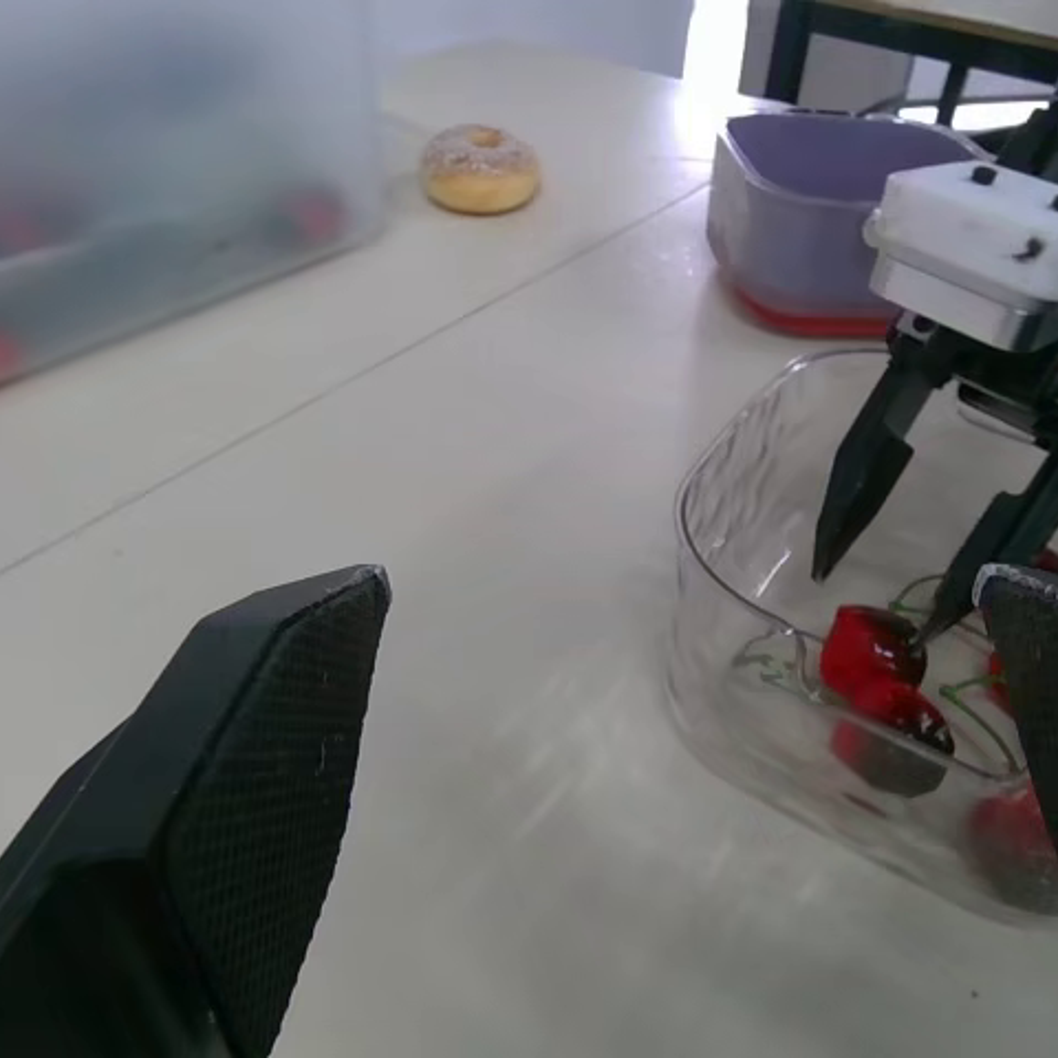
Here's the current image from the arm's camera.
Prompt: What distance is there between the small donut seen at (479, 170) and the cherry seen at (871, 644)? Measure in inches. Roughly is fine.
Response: They're about 16 inches apart.

